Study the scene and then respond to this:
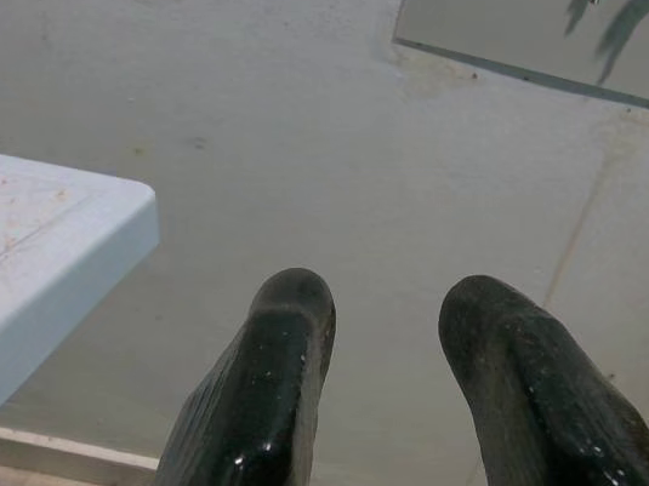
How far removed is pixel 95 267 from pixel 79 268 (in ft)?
0.063

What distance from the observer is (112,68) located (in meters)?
0.572

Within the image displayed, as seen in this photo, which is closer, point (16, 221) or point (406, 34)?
point (16, 221)

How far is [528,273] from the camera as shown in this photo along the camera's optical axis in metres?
0.620

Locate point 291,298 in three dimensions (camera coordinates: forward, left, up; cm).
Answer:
(8.1, 0.5, -0.9)

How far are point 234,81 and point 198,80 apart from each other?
0.042 metres

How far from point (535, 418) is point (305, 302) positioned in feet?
0.125

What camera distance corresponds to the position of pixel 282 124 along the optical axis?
0.573 meters

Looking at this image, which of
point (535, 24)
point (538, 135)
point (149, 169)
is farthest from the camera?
point (149, 169)

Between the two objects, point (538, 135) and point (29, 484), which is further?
point (29, 484)

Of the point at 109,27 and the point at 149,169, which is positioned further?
the point at 149,169

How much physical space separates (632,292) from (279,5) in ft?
1.800

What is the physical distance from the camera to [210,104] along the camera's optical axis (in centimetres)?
57.4

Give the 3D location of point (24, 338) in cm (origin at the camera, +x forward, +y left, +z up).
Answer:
(28.0, 16.5, -5.3)

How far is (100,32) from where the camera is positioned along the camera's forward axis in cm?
55.4

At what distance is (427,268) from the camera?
64.0 cm

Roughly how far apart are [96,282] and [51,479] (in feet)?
2.687

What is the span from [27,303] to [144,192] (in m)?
0.158

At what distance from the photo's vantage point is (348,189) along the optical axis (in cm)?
60.1

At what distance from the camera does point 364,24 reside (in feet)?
1.663

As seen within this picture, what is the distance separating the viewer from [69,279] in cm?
31.6

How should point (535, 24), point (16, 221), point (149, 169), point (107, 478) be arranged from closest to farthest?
point (16, 221), point (535, 24), point (149, 169), point (107, 478)

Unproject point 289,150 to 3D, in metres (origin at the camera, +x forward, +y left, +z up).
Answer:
(0.588, 0.041, 0.108)
